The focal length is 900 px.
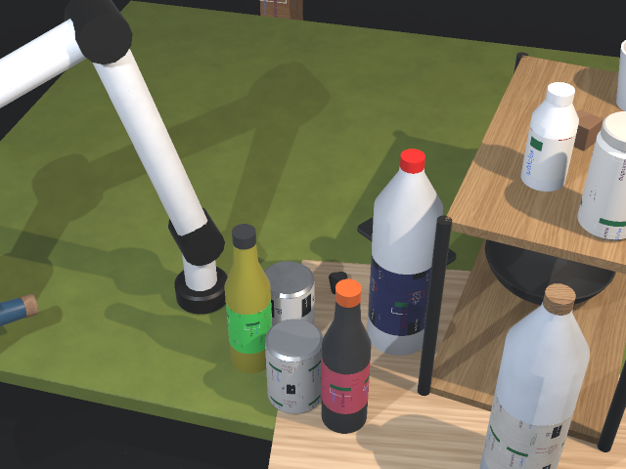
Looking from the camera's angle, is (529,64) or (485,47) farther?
(485,47)

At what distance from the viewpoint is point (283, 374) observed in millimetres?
1131

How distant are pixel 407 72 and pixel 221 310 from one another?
0.770 m

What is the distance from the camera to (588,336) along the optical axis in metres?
1.272

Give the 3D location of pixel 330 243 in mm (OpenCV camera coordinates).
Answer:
(28, 15, 1446)

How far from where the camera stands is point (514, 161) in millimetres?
1107

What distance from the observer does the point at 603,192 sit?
0.954m

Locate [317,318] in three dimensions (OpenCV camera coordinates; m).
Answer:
(0.006, 0.123, 1.317)

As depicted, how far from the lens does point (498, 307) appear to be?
51.84 inches

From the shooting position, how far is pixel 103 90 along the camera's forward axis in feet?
5.939

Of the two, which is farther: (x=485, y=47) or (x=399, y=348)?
(x=485, y=47)

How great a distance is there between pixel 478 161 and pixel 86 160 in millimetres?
804

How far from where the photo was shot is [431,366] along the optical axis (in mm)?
1171

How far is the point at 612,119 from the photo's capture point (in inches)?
36.92

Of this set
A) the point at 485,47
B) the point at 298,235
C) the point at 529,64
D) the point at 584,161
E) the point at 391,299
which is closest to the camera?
the point at 584,161

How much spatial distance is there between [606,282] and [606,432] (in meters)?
0.253

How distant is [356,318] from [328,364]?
8.0 cm
